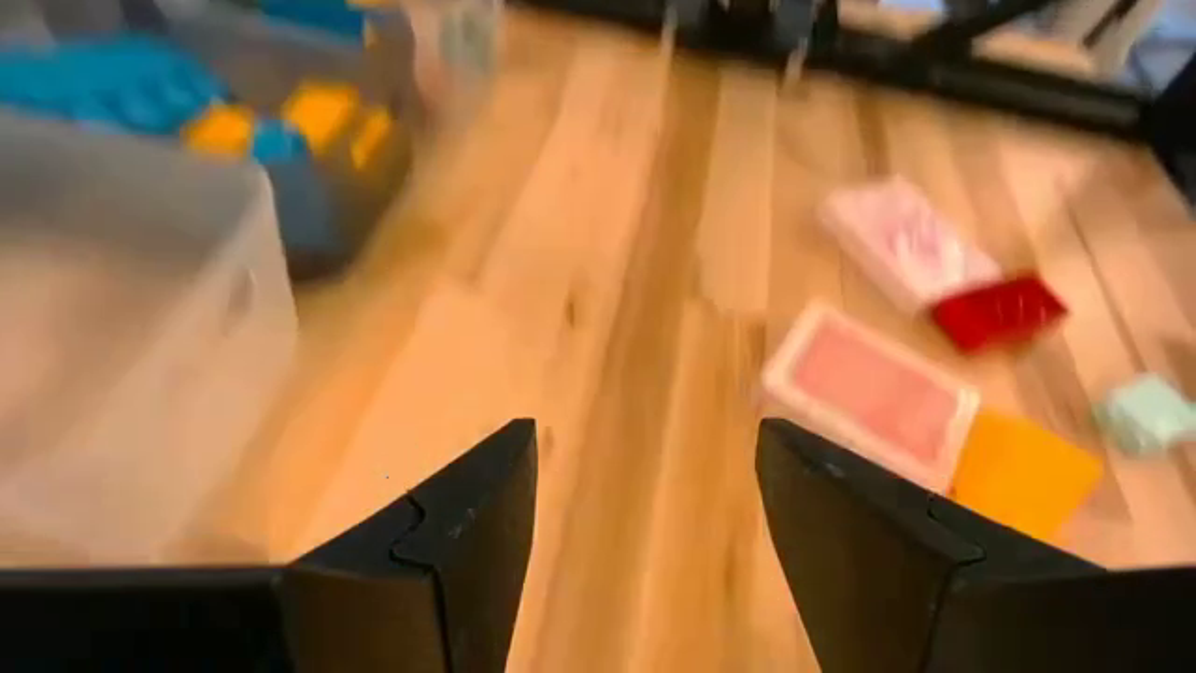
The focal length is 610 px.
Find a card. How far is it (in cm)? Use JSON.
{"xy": [869, 395], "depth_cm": 28.2}
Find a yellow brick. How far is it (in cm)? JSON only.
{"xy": [1028, 477], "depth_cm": 23.7}
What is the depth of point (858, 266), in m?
0.362
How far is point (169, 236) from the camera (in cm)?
27.0
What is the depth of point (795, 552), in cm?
9.1
